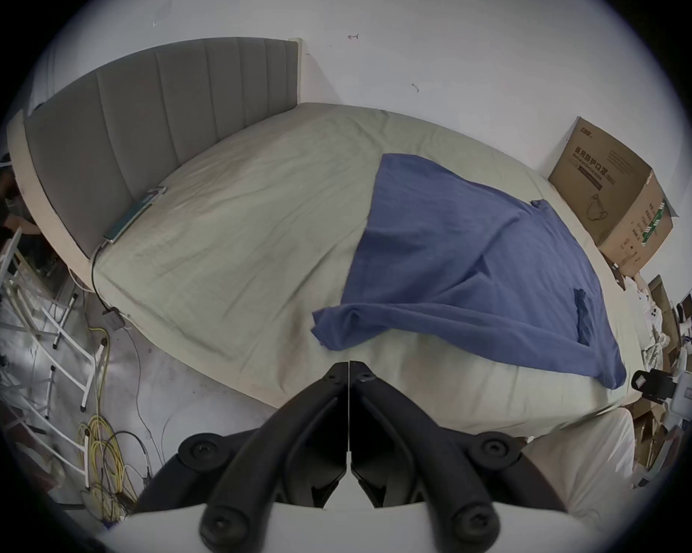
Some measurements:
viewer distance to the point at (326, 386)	83 millimeters.
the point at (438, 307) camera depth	191 millimeters.
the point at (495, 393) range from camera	166 millimeters.
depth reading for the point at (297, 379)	162 millimeters.
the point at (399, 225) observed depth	287 millimeters.
